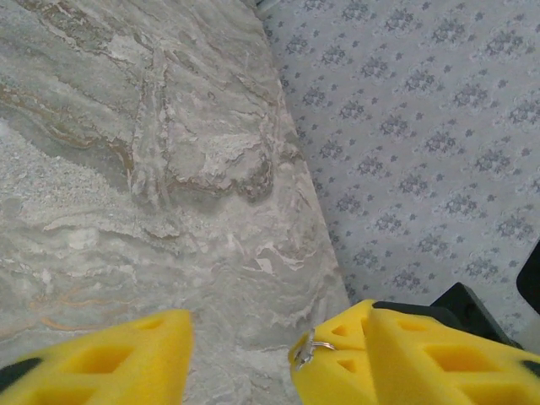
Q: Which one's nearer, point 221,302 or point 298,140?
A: Closer: point 221,302
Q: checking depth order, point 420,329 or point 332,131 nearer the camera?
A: Point 420,329 is closest.
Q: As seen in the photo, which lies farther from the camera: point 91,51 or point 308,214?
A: Point 308,214 is farther.
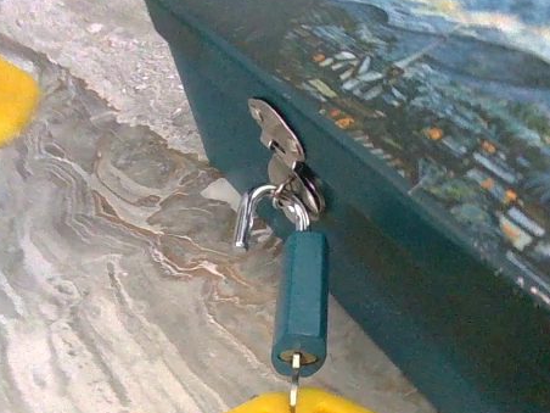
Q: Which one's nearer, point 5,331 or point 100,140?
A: Closer: point 5,331
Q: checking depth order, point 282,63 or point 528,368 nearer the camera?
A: Point 528,368 is closest.
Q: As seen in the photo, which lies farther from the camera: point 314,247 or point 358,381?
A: Point 358,381 is farther.
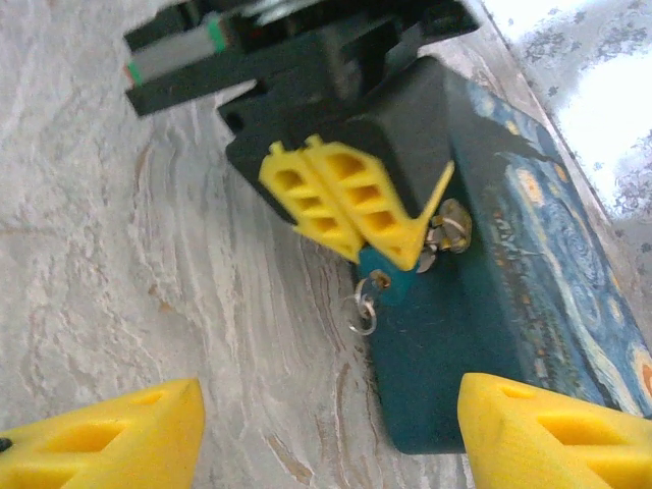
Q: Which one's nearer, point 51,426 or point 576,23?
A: Closer: point 51,426
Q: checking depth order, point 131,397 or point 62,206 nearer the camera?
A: Point 131,397 is closest.
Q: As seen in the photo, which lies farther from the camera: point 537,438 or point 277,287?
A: Point 277,287 is farther.
